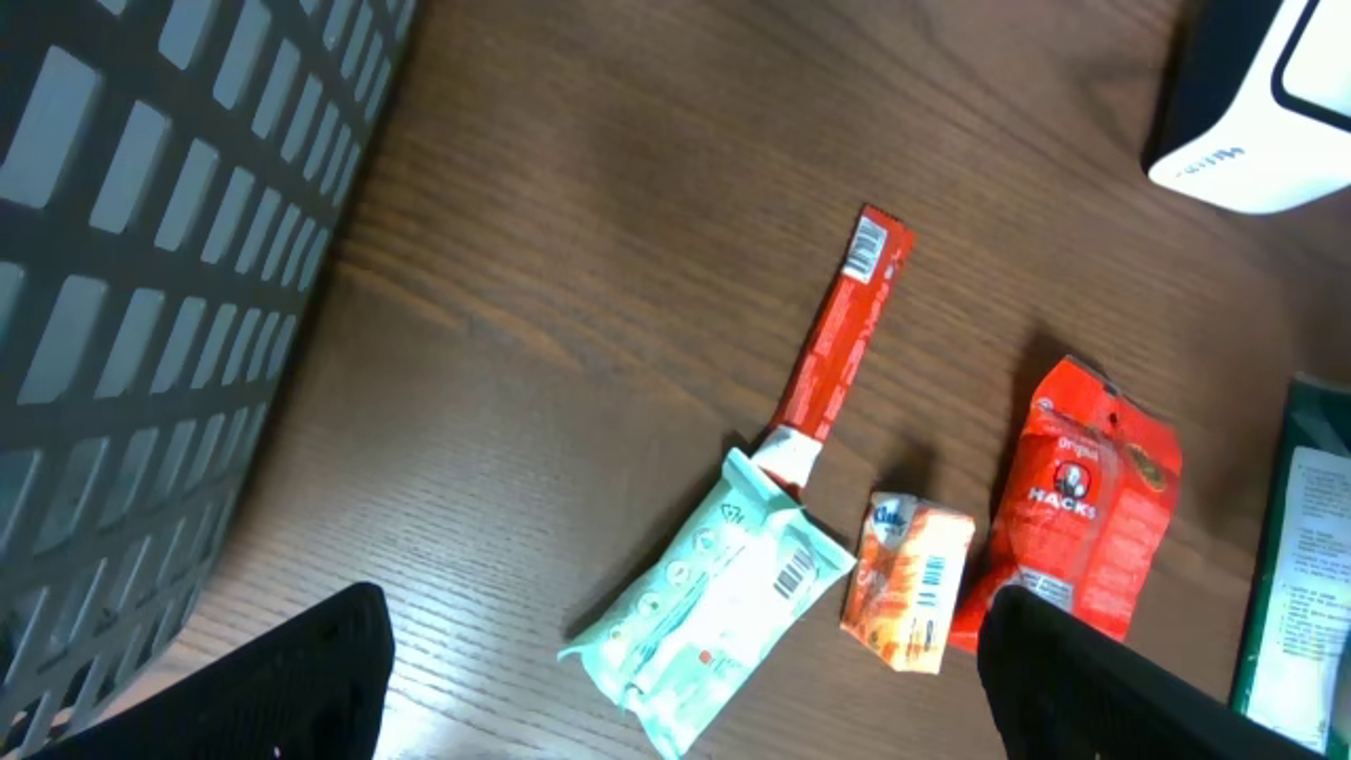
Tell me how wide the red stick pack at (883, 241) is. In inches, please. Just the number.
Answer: 1.1
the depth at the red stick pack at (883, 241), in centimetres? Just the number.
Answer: 35.4
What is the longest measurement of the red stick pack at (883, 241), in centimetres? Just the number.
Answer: 14.8
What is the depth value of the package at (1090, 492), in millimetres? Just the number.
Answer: 332
